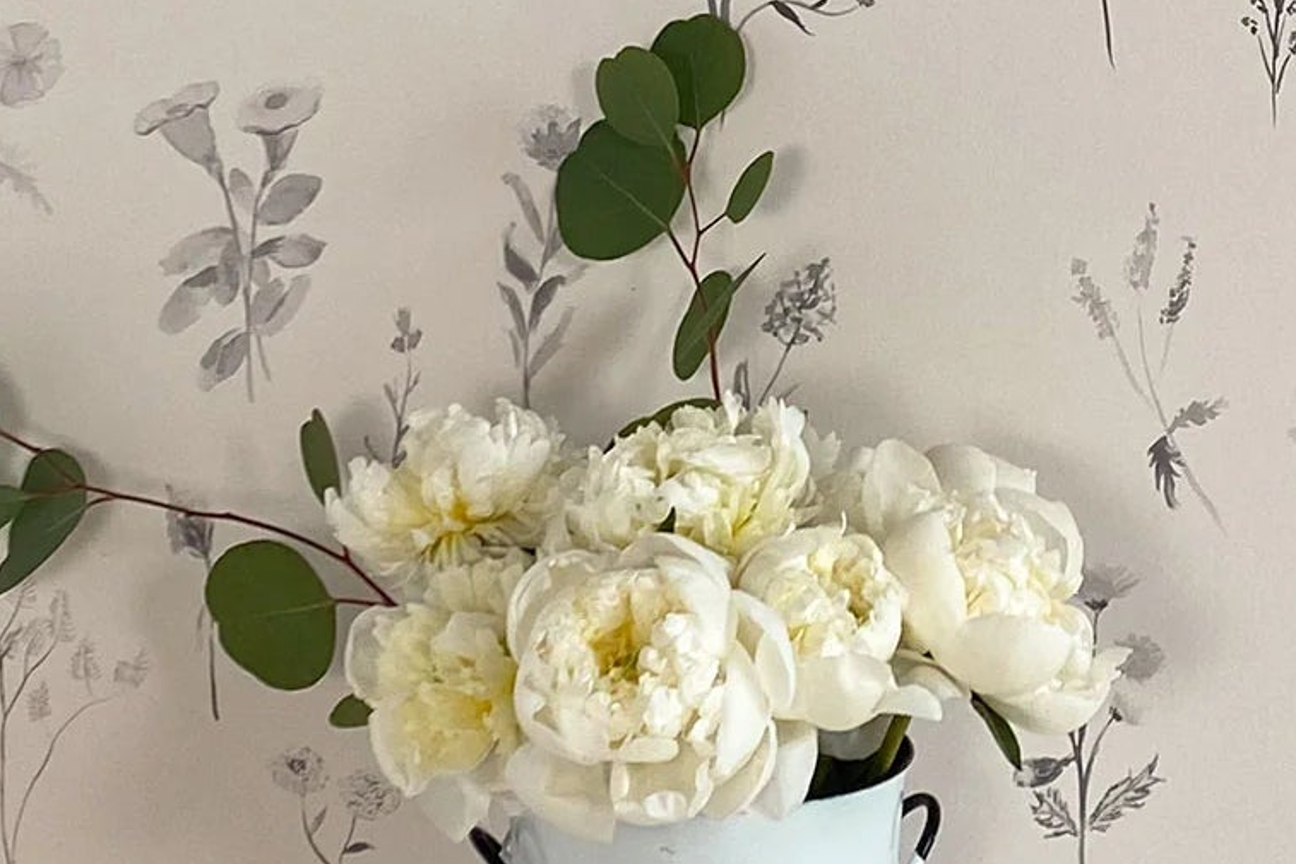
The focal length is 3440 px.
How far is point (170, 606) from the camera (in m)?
1.196
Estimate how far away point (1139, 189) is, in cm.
119.6
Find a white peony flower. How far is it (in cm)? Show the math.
Pixel: (651, 692)
Endpoints: (519, 587), (795, 803)
Apparent span = √((795 - 519)² + (803 - 587)²) = 350 px
Actual span ≈ 10.3 cm
Depth = focal length × actual span / apparent span = 3440 × 10.3 / 350 = 101.2 cm
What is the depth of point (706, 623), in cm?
101.1
